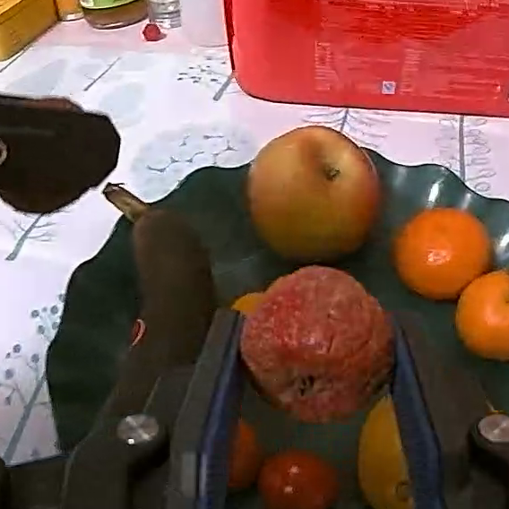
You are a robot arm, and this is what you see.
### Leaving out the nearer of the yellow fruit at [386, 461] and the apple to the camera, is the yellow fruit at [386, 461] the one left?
no

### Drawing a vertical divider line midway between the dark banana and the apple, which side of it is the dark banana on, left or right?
left

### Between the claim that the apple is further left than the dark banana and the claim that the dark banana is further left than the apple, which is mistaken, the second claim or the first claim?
the first claim

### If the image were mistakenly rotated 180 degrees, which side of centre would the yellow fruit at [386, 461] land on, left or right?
left

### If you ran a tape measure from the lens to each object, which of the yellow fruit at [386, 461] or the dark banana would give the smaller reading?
the yellow fruit

